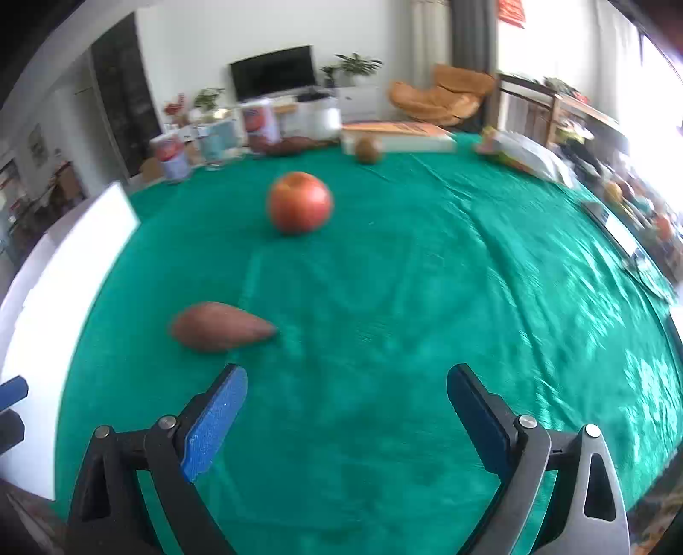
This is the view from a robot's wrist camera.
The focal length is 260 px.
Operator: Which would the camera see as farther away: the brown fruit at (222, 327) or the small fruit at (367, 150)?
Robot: The small fruit
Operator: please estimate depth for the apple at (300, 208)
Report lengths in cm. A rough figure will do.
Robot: 25 cm
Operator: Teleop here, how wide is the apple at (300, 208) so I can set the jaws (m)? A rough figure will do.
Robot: 0.07 m
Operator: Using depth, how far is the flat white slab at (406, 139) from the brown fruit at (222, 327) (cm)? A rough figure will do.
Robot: 43 cm
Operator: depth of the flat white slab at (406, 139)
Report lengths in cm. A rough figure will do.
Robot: 40 cm
